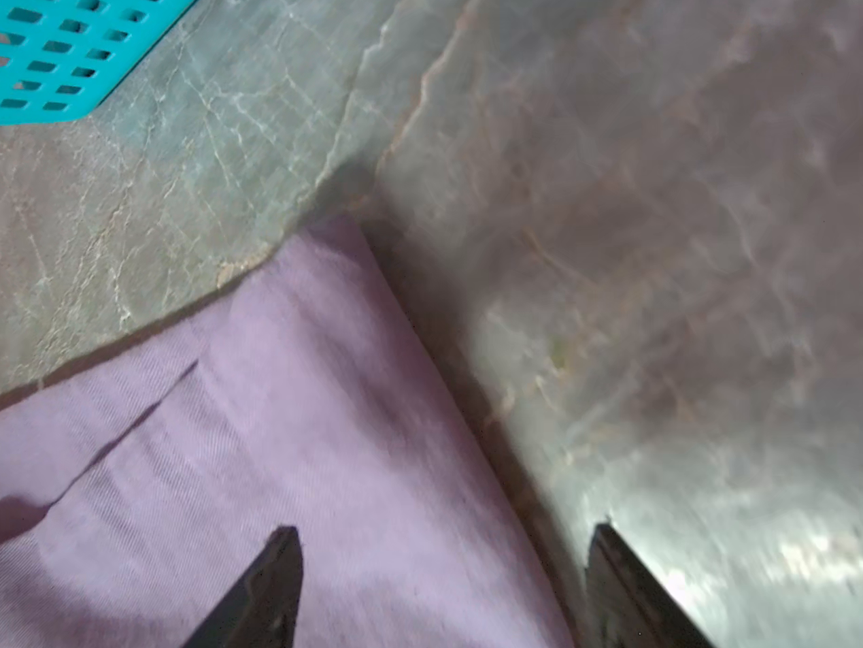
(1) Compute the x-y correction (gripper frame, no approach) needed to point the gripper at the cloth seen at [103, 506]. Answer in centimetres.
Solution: Left: 13.8 centimetres / down: 6.6 centimetres.
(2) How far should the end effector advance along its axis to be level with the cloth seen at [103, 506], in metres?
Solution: 0.068 metres.
